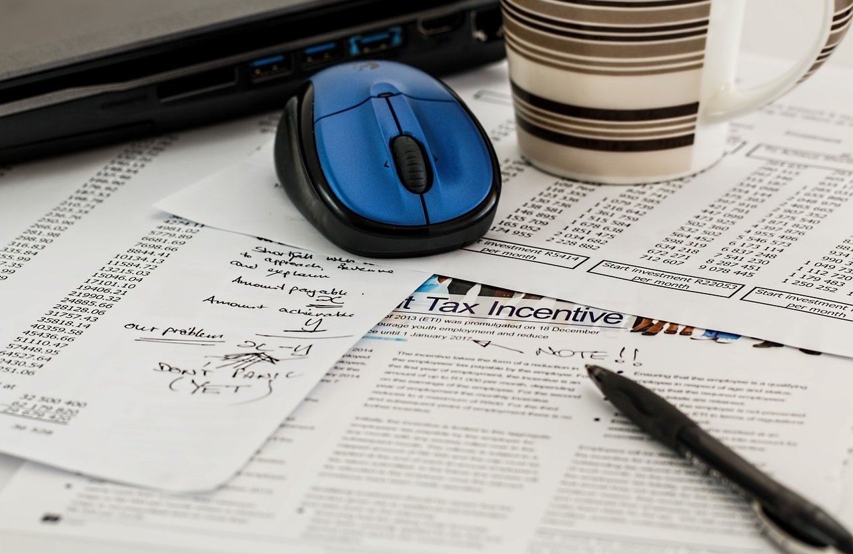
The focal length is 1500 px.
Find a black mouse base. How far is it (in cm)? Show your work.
Pixel: (348, 221)
Opposite edges: (275, 155), (455, 248)
Span in the image = sqrt((455 - 275)^2 + (248 - 155)^2) = 203 px
Actual span ≈ 5.6 cm
Depth = focal length * actual span / span in the image = 1500 * 5.6 / 203 = 41.4 cm
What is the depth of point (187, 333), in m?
0.389
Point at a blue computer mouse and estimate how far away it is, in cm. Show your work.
Pixel: (387, 161)
Opposite edges: (285, 110), (493, 214)
Span in the image = sqrt((493 - 285)^2 + (214 - 110)^2) = 233 px
Actual span ≈ 6.5 cm
Depth = focal length * actual span / span in the image = 1500 * 6.5 / 233 = 41.8 cm
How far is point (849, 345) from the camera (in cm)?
37.6
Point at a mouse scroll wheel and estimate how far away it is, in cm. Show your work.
Pixel: (411, 164)
Opposite edges: (399, 135), (424, 192)
Span in the image = sqrt((424 - 399)^2 + (192 - 135)^2) = 62 px
Actual span ≈ 1.7 cm
Depth = focal length * actual span / span in the image = 1500 * 1.7 / 62 = 41.1 cm
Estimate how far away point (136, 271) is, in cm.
41.9
